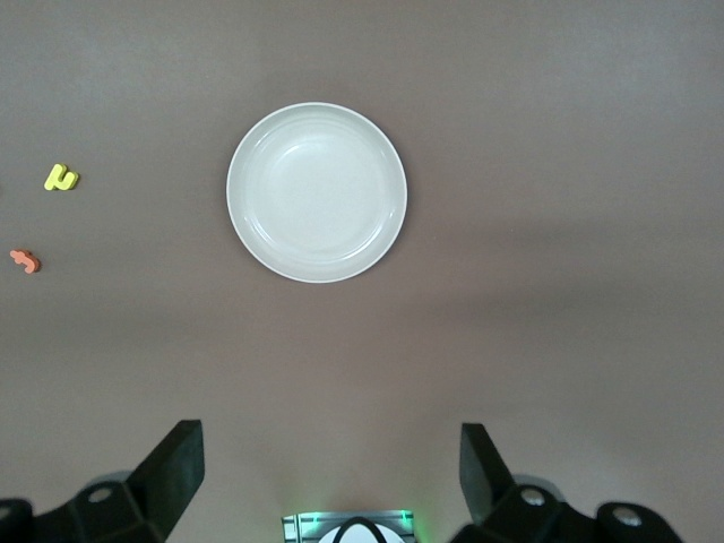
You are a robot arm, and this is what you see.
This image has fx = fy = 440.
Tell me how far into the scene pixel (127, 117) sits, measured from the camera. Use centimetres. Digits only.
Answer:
47.6
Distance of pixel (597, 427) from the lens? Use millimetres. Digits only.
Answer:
606
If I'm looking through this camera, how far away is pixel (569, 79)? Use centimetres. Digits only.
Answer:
47.4
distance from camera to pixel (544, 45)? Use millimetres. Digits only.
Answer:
463
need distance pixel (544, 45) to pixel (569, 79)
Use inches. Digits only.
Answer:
1.8
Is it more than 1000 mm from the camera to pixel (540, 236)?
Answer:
no
